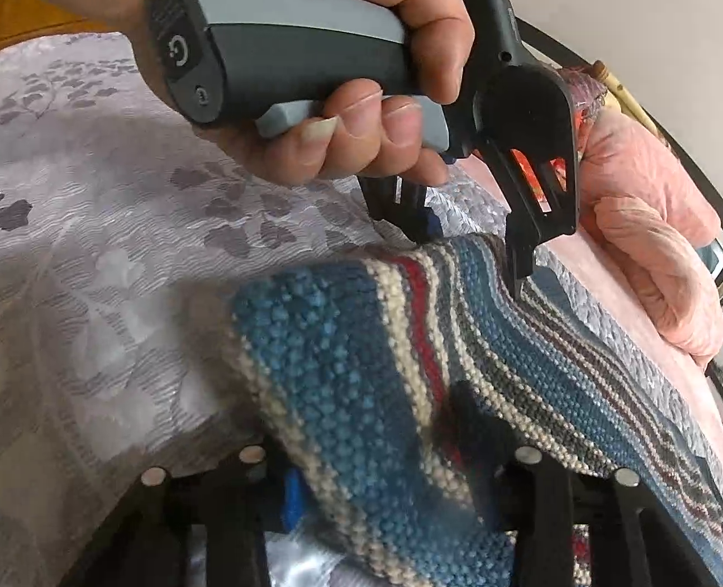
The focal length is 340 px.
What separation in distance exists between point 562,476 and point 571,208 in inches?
5.47

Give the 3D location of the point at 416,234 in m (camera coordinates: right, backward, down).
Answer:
(0.035, -0.217, -0.038)

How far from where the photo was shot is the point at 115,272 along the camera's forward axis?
11.4 cm

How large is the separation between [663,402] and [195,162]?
1.804ft

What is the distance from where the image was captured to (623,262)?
633 mm

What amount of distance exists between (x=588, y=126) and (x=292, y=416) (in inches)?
36.06

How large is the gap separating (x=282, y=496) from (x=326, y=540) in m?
0.032

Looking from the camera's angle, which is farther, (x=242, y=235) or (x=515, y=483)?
(x=242, y=235)

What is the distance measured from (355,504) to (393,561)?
22mm

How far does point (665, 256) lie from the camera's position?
0.507 m

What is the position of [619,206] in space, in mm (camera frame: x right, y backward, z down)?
(592, -620, -210)

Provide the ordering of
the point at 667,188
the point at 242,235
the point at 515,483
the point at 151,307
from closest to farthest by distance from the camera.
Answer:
the point at 515,483 → the point at 151,307 → the point at 242,235 → the point at 667,188

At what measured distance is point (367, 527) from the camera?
76 mm

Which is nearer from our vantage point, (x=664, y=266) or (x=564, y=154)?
(x=564, y=154)

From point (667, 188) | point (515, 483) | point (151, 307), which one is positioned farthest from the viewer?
point (667, 188)

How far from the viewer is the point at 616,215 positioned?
2.045 feet

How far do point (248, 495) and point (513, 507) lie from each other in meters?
0.059

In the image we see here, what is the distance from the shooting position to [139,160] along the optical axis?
0.544ft

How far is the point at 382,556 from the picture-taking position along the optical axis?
0.074m

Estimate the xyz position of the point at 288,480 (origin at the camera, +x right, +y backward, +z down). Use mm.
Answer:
(-18, -72, 44)

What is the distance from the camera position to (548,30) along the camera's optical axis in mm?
1097

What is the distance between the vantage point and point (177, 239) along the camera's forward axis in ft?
0.463

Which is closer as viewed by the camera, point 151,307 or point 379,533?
point 379,533
